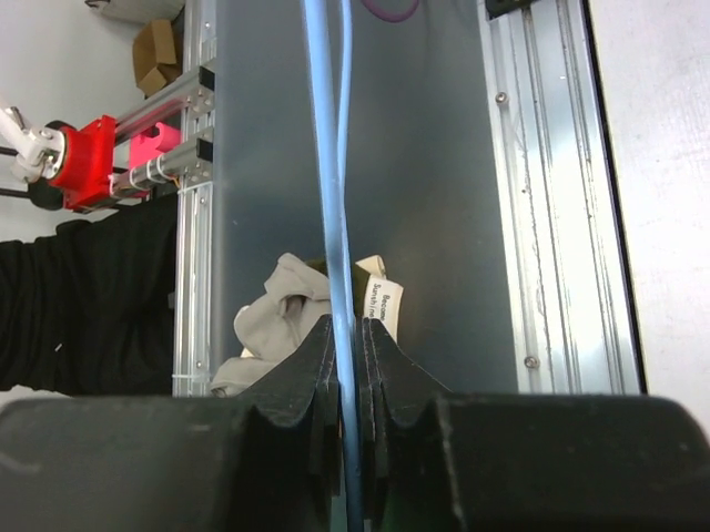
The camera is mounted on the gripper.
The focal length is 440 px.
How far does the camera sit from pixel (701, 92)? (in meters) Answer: Roughly 0.316 m.
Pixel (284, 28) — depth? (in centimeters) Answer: I'd estimate 59.7 cm.
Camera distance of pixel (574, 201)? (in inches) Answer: About 14.1 in from the camera.
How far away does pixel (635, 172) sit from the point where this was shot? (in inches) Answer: Close to 13.2 in.
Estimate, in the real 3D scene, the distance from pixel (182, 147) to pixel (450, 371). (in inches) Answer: The distance is about 20.4 in.
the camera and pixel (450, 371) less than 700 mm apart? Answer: yes
